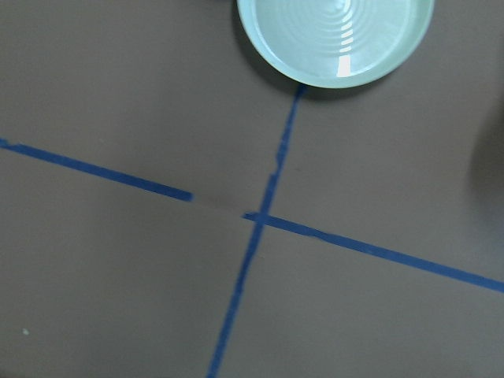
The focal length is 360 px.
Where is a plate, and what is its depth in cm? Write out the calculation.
Pixel: (327, 43)
Endpoints: (253, 44), (418, 44)
Size in pixels = 418 − 253 = 165 px
Actual size ≈ 16.2 cm
Depth = focal length × actual size ÷ size in pixels = 360 × 16.2 ÷ 165 = 35.3 cm
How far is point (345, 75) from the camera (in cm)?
35.7
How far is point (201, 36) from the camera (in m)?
0.36
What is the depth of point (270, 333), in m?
0.36
